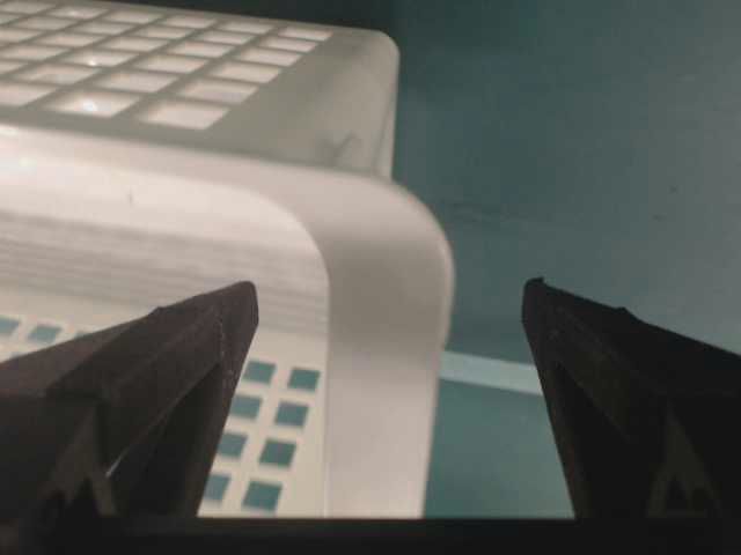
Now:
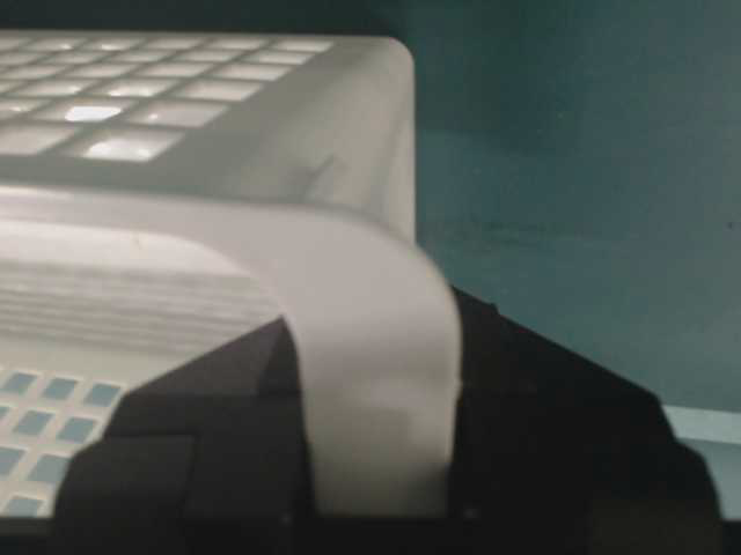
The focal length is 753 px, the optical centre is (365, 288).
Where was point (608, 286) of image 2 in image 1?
[549, 269]
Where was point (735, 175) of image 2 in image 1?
[662, 182]
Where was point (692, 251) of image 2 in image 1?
[622, 244]
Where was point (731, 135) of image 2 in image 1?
[661, 148]
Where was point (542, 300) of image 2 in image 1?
[492, 278]
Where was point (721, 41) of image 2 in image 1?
[659, 69]
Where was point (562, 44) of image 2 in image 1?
[529, 58]
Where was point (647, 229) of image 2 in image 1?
[586, 222]
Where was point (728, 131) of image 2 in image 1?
[659, 144]
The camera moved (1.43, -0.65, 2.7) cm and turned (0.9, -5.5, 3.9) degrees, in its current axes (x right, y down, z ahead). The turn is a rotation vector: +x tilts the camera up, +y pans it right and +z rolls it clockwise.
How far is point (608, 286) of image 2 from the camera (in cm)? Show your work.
Same point in image 1: (549, 269)
Lens distortion: small
Corrected for the turn = (549, 269) rotated by (-0.9, 5.5, -3.9) degrees = (626, 265)
Shift in y = 265 - 286 = -21 px
Pixels from centre = 265 - 288 = -23 px
Depth = (focal length × move down - pixels from centre × move ahead) / shift = (753 × (-0.65) - (-23) × 2.7) / (-21) = (-489.45 - (-62.1)) / (-21) = -427.35 / (-21) = 20.4 cm
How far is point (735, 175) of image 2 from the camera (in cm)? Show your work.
Same point in image 1: (662, 182)
Lens distortion: small
Corrected for the turn = (662, 182) rotated by (-0.9, 5.5, -3.9) degrees = (740, 166)
Shift in y = 166 - 175 = -9 px, too small to triangulate
Estimated depth ≈ 18.3 cm
